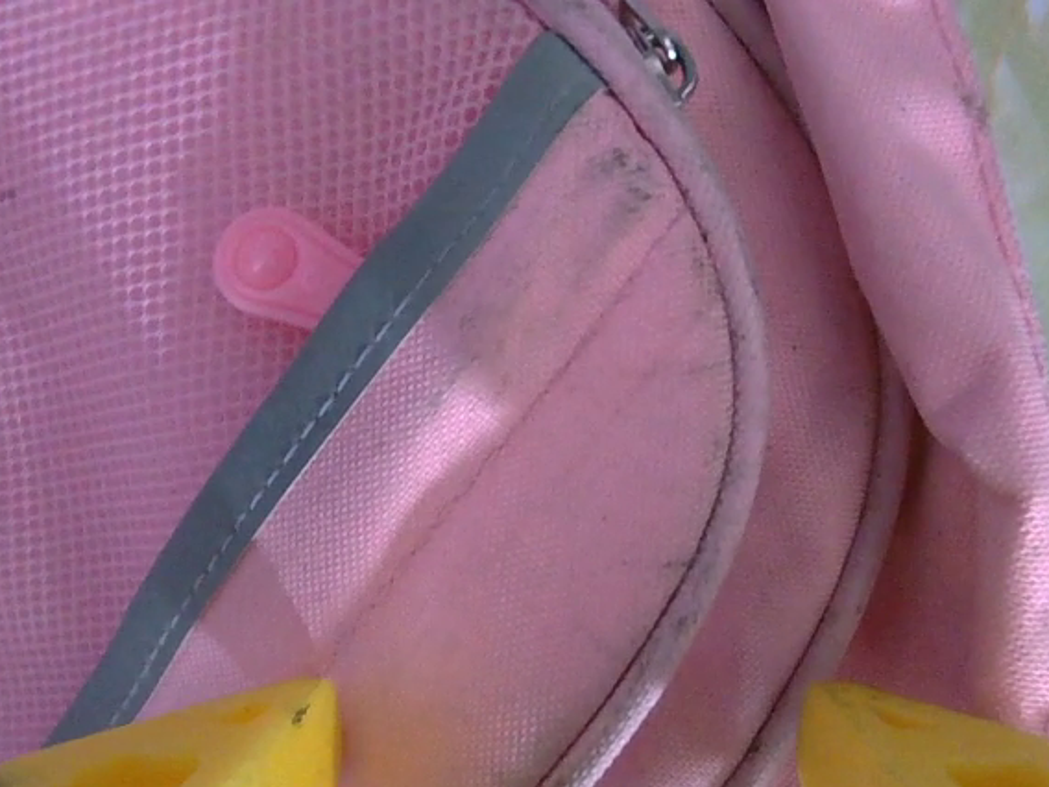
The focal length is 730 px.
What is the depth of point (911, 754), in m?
0.070
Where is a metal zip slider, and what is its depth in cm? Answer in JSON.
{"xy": [667, 56], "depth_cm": 9.1}
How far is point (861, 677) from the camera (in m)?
0.105
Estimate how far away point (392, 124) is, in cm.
9.2
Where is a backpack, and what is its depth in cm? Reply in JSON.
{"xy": [606, 407], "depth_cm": 9.4}
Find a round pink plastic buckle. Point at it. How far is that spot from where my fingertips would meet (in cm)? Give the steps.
Where the fingertips would meet: pixel (567, 670), depth ≈ 9.5 cm
Round pink plastic buckle: pixel (283, 268), depth ≈ 9.2 cm
Ahead = object depth − fingertip depth = 9.2 − 9.5 = -0.3 cm
Right of the fingertips ≈ -3.6 cm
Down from the fingertips ≈ -5.2 cm
Distance = √(ahead² + right² + down²) = √((-0.3)² + (-3.6)² + (-5.2)²) = 6.3 cm
